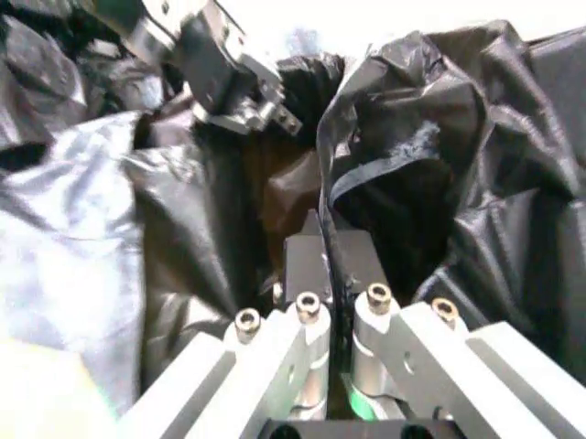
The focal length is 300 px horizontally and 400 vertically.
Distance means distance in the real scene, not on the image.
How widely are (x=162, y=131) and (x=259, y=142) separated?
6.8cm

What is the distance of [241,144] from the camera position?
0.677 ft

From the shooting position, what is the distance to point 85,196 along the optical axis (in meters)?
0.142

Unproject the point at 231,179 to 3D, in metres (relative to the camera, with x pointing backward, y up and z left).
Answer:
(-0.187, 0.020, 0.036)

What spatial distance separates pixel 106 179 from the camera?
147mm

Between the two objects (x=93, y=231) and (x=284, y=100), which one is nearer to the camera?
(x=93, y=231)

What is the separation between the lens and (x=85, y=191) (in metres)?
0.143

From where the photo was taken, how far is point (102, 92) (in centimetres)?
68.2

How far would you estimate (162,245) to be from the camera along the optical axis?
0.144 meters

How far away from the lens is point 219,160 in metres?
0.181

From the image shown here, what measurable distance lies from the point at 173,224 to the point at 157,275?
0.065 feet

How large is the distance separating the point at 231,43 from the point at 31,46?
0.688m

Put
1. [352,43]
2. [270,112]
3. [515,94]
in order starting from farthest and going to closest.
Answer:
1. [352,43]
2. [270,112]
3. [515,94]

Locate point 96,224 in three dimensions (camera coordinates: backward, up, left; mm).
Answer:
(-140, -1, 91)

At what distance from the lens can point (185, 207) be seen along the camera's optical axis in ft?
0.496

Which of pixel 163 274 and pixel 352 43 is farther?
pixel 352 43

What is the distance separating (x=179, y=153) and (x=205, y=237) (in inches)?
1.62

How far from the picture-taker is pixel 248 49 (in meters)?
0.163

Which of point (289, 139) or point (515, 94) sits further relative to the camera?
point (289, 139)

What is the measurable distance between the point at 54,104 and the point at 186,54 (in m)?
0.638

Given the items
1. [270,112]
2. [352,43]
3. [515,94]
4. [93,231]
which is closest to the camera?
[515,94]

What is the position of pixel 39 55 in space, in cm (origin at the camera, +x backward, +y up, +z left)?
(-60.5, 25.7, 50.9)

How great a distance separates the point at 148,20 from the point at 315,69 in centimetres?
11.3
